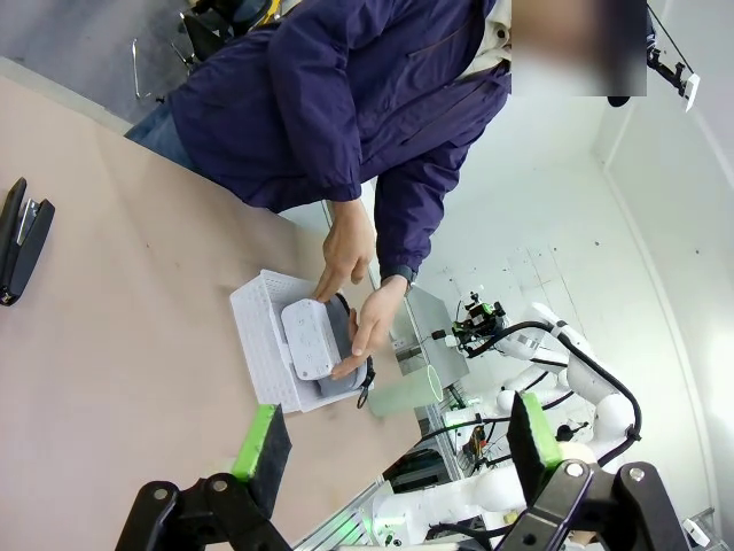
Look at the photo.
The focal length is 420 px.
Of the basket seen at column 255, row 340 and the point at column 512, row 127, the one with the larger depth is the point at column 512, row 127.
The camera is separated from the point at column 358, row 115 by 61 centimetres.
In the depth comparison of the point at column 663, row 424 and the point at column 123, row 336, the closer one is the point at column 123, row 336.
